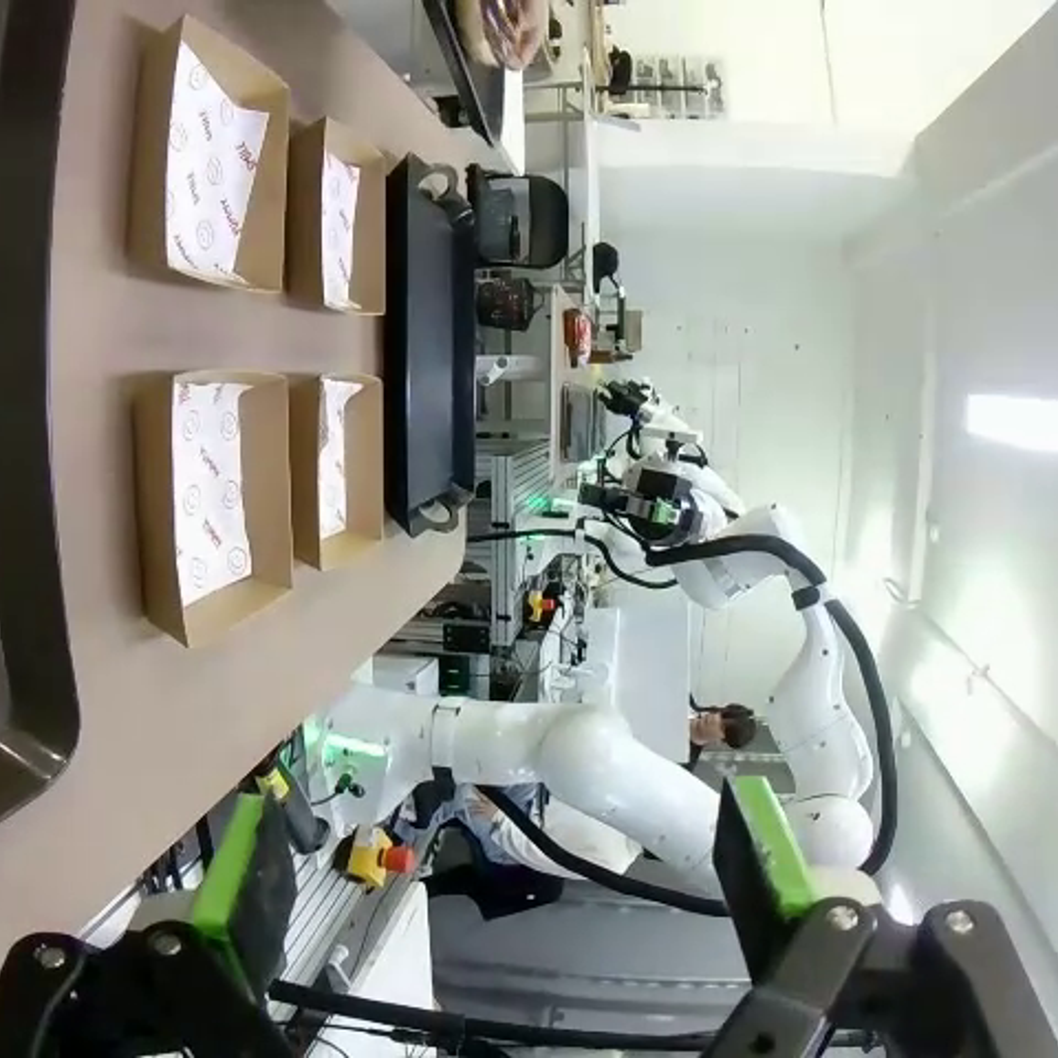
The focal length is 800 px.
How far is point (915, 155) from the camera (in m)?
3.493
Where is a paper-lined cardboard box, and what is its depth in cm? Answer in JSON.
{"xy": [333, 166], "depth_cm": 57.8}
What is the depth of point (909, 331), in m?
3.672
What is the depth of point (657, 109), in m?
4.483
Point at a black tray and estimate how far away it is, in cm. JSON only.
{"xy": [428, 463], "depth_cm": 91.0}
